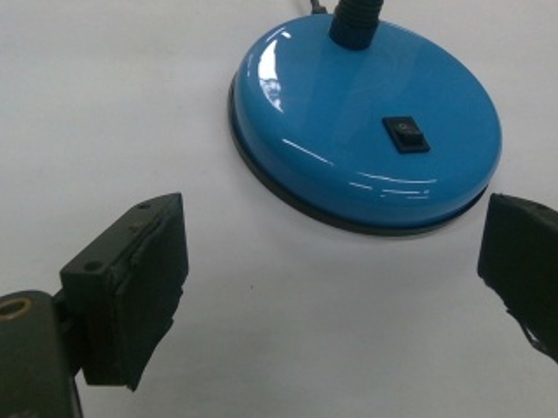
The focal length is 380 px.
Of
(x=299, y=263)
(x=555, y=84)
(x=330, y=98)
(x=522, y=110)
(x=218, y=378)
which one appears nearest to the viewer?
(x=218, y=378)

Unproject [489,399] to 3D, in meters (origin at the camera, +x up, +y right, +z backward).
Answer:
(-0.070, 0.077, -0.134)

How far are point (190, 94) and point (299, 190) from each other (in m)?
0.08

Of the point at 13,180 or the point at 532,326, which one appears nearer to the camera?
the point at 532,326

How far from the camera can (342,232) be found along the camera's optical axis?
165 mm

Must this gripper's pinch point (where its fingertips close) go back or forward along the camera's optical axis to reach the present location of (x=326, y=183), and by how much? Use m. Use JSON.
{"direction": "forward", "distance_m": 0.044}

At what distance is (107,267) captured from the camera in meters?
0.07

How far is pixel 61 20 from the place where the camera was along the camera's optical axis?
0.715ft

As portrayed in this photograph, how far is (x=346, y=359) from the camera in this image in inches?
5.35

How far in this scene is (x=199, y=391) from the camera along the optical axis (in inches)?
4.92

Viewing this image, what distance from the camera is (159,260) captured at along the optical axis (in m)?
0.08

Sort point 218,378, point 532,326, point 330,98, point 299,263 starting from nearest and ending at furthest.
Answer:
point 532,326
point 218,378
point 299,263
point 330,98

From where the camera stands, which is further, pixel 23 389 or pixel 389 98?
pixel 389 98

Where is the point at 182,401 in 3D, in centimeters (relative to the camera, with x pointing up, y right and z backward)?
(-6.2, -3.1, -12.3)

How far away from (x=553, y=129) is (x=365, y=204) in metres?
0.16

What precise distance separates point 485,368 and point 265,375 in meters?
0.08

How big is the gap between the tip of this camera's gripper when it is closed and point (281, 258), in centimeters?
4.9

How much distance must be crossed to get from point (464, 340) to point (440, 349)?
0.01m

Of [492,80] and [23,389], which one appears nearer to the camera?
[23,389]

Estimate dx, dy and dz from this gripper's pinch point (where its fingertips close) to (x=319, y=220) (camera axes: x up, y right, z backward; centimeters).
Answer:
(-0.3, 0.3, -5.4)

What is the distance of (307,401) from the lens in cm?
12.7

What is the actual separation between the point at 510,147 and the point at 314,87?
0.410 feet

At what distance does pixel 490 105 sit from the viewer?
192 millimetres

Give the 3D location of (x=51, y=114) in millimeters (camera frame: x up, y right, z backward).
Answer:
(44, -106, -180)

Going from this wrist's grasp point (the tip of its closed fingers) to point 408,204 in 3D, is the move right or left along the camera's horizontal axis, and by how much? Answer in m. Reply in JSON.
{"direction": "right", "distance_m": 0.040}

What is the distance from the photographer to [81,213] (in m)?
0.15

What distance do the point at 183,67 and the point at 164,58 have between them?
0.041ft
